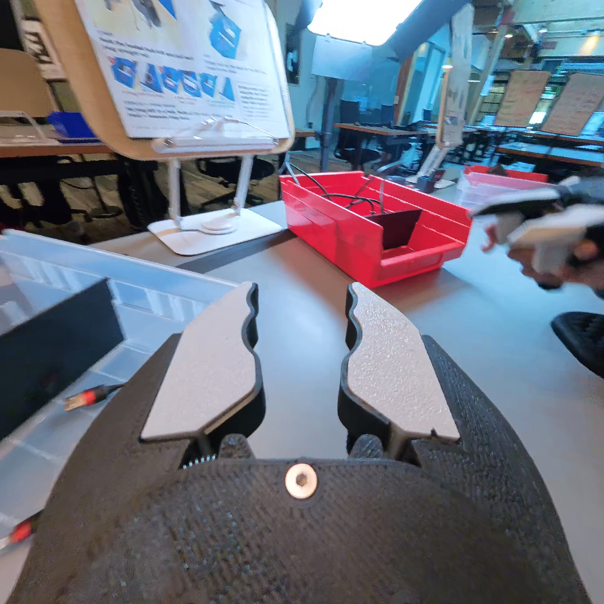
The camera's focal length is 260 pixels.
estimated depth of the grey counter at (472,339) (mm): 330
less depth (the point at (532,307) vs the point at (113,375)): point at (113,375)
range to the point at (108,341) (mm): 258
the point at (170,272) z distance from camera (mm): 216
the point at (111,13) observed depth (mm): 310
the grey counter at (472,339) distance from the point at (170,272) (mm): 353
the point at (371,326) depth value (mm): 95
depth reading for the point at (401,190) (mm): 521
